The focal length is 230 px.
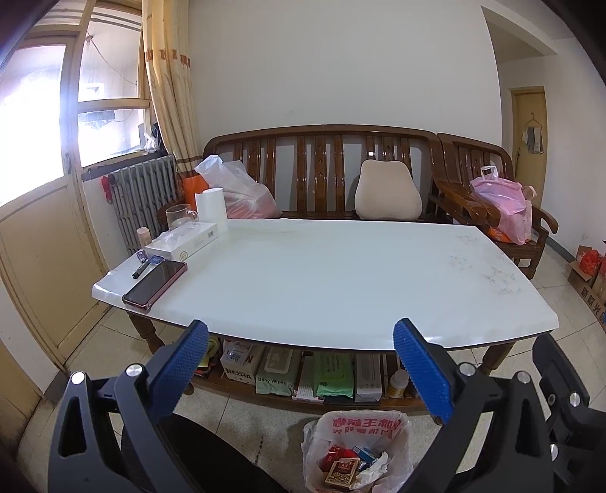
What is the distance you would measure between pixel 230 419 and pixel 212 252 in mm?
565

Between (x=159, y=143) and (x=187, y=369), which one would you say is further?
(x=159, y=143)

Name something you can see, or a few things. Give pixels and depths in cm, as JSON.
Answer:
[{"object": "table", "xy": [341, 273], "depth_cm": 44.7}, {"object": "bin bag", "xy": [356, 451], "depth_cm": 45.8}, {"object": "phone", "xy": [155, 284], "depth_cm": 40.8}, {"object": "white box", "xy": [182, 245], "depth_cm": 52.0}, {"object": "paper roll", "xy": [210, 205], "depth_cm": 63.0}, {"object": "pen", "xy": [141, 269], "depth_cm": 48.1}]

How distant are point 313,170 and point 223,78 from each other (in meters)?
1.013

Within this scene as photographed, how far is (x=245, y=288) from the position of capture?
1.376 ft

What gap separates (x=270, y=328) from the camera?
330 mm

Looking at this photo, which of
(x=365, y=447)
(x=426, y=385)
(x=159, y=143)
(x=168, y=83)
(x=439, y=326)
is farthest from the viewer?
(x=159, y=143)

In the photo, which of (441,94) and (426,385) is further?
(441,94)

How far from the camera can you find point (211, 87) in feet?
4.345

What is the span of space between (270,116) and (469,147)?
4.781 feet

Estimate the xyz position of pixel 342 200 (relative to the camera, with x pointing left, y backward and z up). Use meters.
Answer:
(-0.270, -1.456, 0.358)

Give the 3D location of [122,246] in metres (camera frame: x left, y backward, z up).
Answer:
(1.067, -1.100, 0.054)

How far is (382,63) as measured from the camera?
1113 mm

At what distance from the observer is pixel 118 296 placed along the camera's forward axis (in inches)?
15.55

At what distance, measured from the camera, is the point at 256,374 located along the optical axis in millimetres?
543

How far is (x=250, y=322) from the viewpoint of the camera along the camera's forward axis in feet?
1.122

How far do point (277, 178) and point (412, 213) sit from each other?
0.929 m

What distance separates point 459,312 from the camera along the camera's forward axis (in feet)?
1.025
